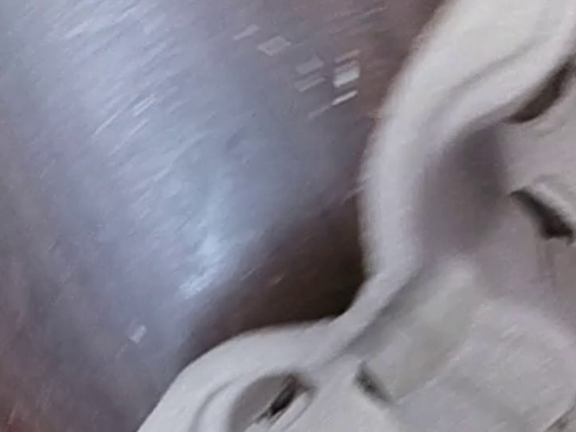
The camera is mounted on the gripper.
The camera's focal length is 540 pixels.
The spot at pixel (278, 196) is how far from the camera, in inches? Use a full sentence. The spot at pixel (278, 196) lies at roughly 5.3 inches from the camera.
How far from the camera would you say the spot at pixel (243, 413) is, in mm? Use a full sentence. Seen from the camera, the spot at pixel (243, 413) lies at a depth of 110 millimeters.
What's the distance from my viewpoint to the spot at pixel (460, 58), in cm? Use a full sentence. In this image, the depth of the spot at pixel (460, 58) is roughly 7.6 centimeters.
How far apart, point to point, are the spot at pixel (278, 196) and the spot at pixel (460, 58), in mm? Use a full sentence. The vector from the spot at pixel (278, 196) to the spot at pixel (460, 58) has a length of 66 millimeters.
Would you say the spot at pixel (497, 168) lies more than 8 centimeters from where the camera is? yes
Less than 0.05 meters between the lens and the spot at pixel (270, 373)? no
